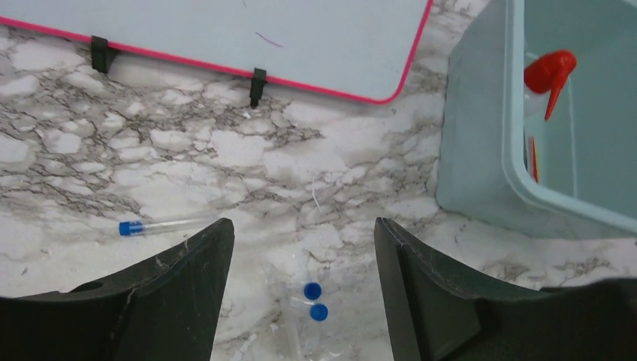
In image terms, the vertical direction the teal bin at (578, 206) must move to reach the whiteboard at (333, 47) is up.
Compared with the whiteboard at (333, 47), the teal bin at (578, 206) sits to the right in the photo.
